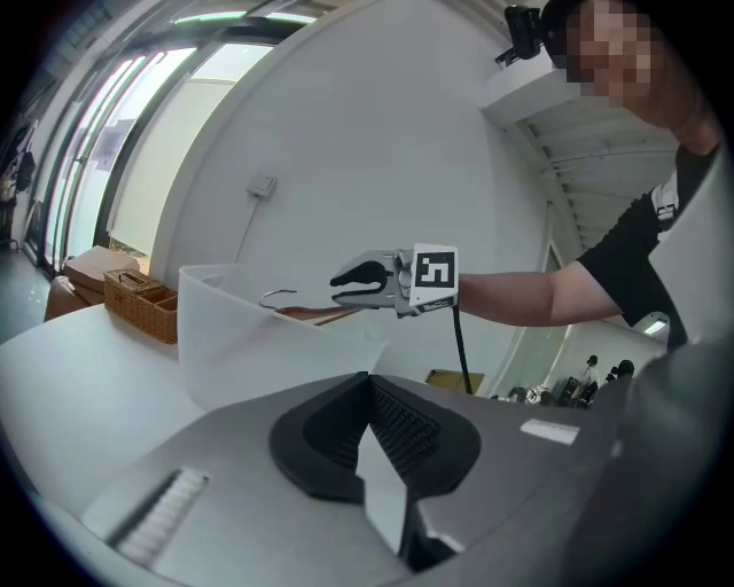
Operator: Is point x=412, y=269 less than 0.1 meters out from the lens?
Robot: no
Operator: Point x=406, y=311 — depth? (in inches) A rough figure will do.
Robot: I'd say 10 inches.
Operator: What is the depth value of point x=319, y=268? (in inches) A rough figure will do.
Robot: It's roughly 26 inches from the lens.
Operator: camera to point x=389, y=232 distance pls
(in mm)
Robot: Close to 701 millimeters.
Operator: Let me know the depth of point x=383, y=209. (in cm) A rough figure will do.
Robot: That's 67 centimeters.
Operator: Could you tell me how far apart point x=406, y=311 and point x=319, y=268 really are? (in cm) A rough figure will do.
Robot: They're about 48 centimeters apart.
